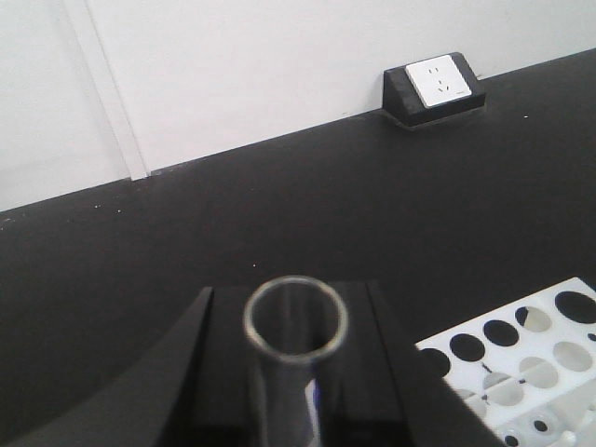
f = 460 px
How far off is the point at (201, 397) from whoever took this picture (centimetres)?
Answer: 9.1 centimetres
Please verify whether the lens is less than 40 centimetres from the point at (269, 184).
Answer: no
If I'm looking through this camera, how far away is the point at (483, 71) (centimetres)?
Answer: 85.9 centimetres
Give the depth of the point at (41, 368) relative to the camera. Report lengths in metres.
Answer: 0.456 metres
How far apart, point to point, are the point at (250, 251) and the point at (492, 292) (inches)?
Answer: 10.7 inches
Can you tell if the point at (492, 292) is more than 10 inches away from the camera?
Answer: yes
